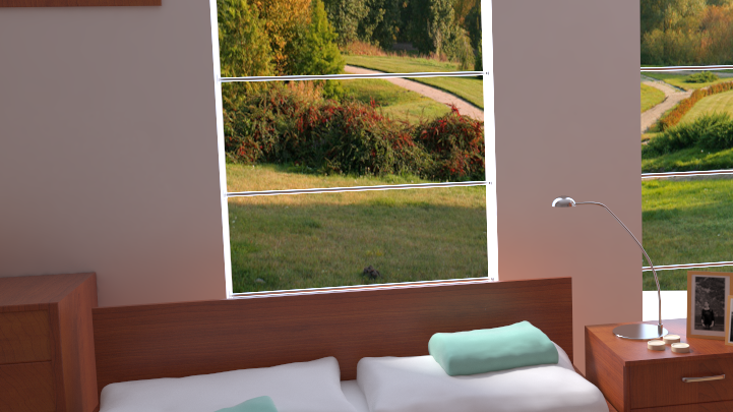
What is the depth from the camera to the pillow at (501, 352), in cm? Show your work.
Opposite edges: (432, 357), (553, 342)
Physical span parallel to the image plane ≈ 34.6 cm
Span in the image = √((553 − 432)² + (357 − 342)²) = 122 px
Focal length ≈ 900 px
Depth = focal length × physical span / span in the image = 900 × 34.6 / 122 = 255.2 cm
